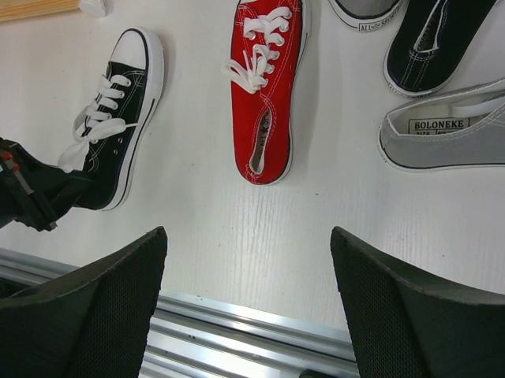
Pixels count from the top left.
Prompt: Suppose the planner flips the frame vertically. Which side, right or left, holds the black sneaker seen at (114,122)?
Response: left

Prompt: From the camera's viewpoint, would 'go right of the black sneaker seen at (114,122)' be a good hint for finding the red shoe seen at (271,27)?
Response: yes

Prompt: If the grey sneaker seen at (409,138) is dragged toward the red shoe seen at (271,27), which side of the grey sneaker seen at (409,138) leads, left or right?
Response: left

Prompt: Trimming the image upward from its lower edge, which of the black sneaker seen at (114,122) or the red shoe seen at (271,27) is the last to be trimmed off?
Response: the red shoe

